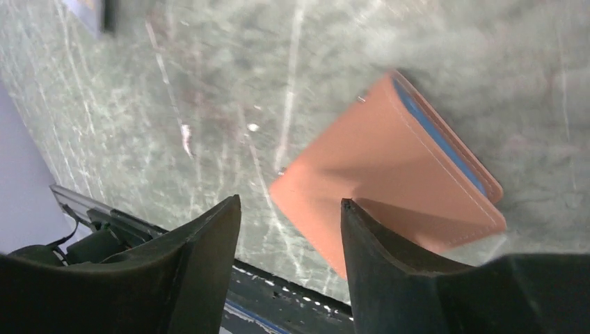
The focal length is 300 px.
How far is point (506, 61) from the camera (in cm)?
11.0
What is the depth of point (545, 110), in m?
0.11
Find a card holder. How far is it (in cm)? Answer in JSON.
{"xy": [389, 160], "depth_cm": 12.4}
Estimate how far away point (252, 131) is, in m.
0.20
